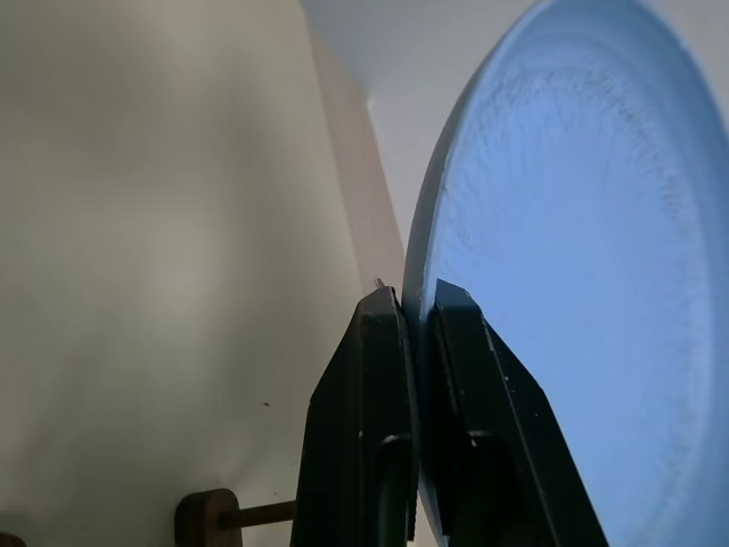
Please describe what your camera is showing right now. My dark gripper fingers are holding a light blue, plate-like object by its rim, and it fills much of the right side of the view. Behind it is a plain pale surface, with part of a brown, wooden-looking object at the bottom left. The lighting is rather dim.
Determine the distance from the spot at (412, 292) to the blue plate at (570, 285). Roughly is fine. I'd say 9 centimetres.
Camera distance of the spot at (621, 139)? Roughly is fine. Roughly 16 centimetres from the viewpoint.
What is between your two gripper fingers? The rim of a blue plate
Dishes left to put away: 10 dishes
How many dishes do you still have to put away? 10 dishes
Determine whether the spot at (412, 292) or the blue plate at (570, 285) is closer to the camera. The spot at (412, 292), by the look of it.
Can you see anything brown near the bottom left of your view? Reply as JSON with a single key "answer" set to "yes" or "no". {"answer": "yes"}
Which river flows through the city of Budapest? The Danube
